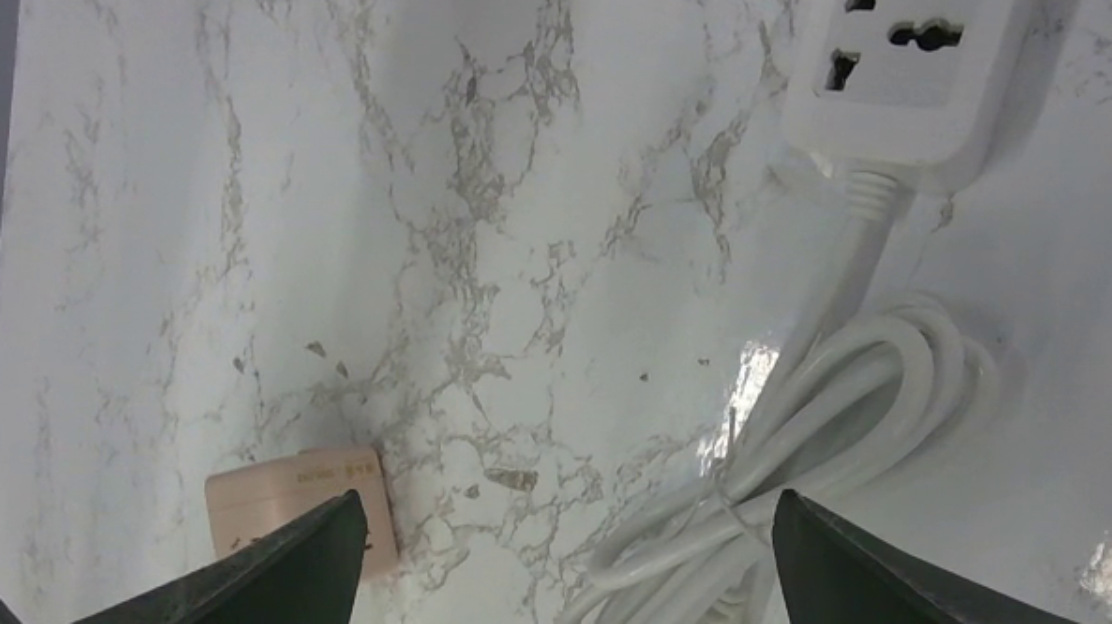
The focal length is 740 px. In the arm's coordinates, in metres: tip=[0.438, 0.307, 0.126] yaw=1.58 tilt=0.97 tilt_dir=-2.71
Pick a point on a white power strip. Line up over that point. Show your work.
White power strip: at (910, 47)
Going straight down, the gripper lands at: (712, 479)
Gap right in the picture ≈ 0.056 m
Gap up in the picture ≈ 0.110 m
Picture right, in the arm's axes = (cos(yaw), sin(yaw)) = (cos(1.58), sin(1.58)) = (-0.009, 1.000)
Picture up, in the arm's axes = (-sin(yaw), cos(yaw)) = (-1.000, -0.009)
Move = gap right · picture right + gap up · picture up = 0.056 · (-0.009, 1.000) + 0.110 · (-1.000, -0.009) = (-0.111, 0.055) m
New position = tip + move = (0.438, 0.307) + (-0.111, 0.055) = (0.327, 0.362) m
Length of the move = √((-0.111)² + 0.055²) = 0.124 m
Lined up to begin with (within 0.02 m)? 0.124 ≥ 0.02, so no
